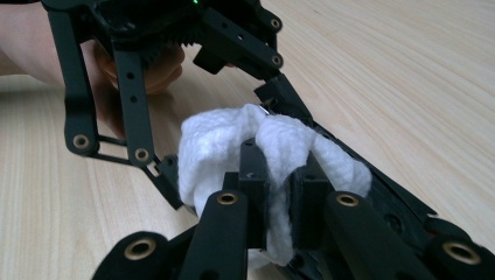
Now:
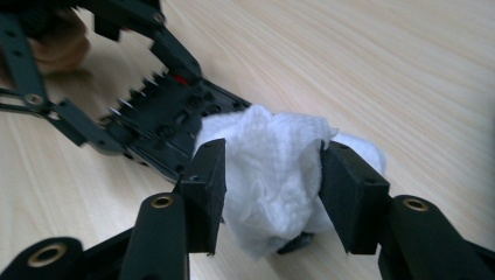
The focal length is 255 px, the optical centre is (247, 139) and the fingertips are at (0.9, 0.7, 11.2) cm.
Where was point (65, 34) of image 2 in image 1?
[166, 63]
